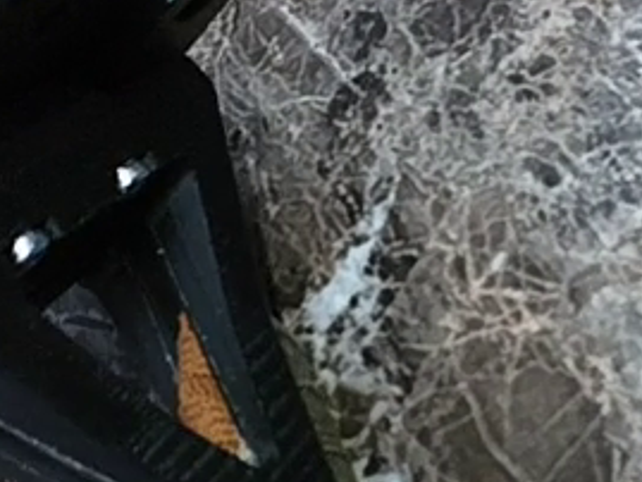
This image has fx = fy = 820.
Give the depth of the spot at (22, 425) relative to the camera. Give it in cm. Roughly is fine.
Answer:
Approx. 10 cm.
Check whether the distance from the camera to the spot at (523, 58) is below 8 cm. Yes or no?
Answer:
No.
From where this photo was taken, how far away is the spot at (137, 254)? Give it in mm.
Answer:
Approx. 142 mm.
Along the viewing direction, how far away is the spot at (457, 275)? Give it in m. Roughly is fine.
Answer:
Approx. 0.15 m.
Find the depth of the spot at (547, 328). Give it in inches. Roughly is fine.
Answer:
Approx. 5 in.
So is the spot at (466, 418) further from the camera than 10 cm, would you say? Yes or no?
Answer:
Yes.
